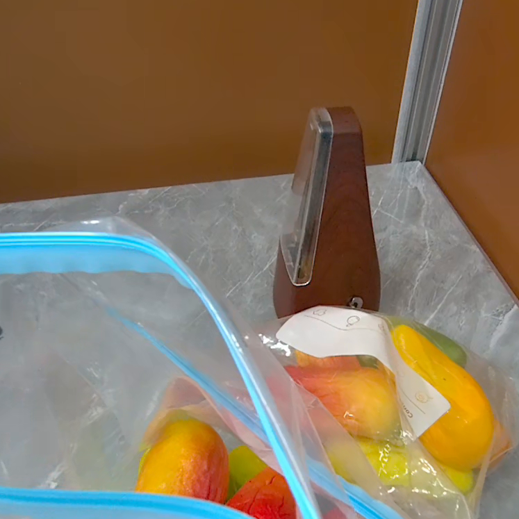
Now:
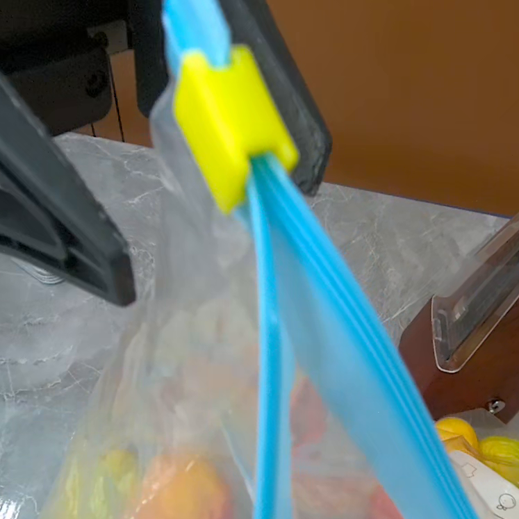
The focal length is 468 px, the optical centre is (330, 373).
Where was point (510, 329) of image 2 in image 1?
[331, 229]
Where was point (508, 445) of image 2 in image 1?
hidden
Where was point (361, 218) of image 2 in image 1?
[219, 204]
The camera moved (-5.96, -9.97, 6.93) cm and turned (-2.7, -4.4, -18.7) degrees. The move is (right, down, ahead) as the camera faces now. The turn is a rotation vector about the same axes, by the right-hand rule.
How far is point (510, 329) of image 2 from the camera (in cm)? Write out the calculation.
Same point in image 1: (331, 229)
Lens distortion: small, but non-square pixels can throw off triangulation
Depth: about 35.0 cm
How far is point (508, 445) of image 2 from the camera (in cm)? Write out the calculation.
Same point in image 1: hidden, so can't triangulate
Depth: about 36.4 cm
